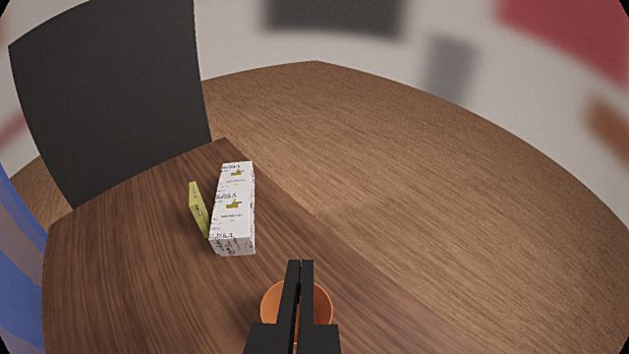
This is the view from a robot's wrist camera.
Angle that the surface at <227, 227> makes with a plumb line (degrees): 90 deg
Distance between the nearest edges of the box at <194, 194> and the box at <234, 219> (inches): 0.6 inches
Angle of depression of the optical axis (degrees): 39 deg
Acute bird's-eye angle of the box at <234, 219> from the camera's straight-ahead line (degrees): 13 deg
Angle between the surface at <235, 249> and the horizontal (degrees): 90 deg
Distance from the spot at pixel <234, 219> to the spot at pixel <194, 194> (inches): 3.0 inches
